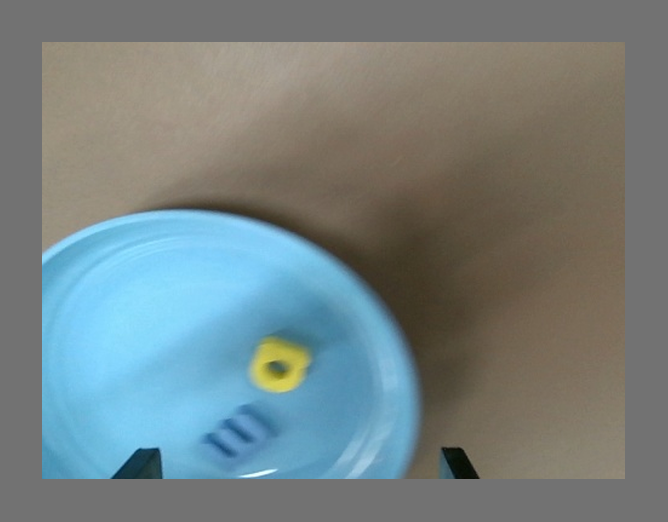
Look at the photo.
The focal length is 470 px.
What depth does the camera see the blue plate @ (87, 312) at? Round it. 8 in
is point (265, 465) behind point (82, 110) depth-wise Yep
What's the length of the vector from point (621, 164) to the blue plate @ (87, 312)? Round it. 10 in
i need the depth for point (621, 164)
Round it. 8 in
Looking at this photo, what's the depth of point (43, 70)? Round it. 8 in
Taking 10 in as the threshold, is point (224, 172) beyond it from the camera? Nope
